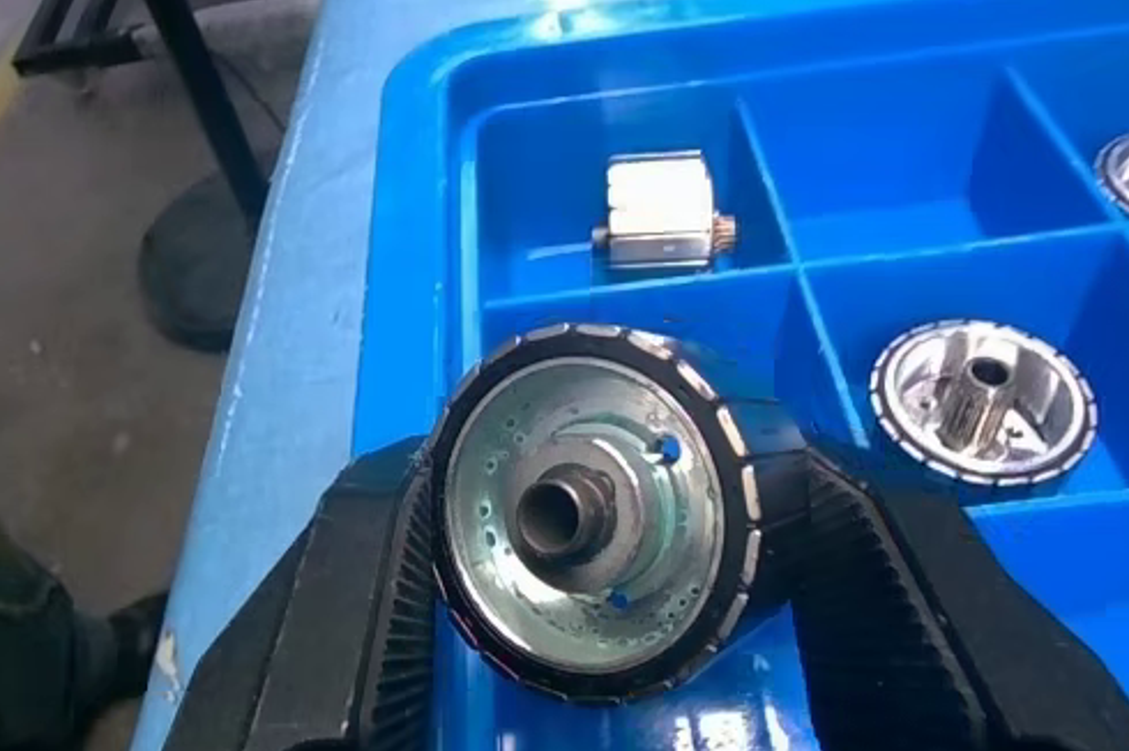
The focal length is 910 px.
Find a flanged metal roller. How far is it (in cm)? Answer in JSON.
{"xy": [620, 484], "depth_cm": 8.7}
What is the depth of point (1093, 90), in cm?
18.8
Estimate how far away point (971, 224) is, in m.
0.199
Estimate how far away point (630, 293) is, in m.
0.161
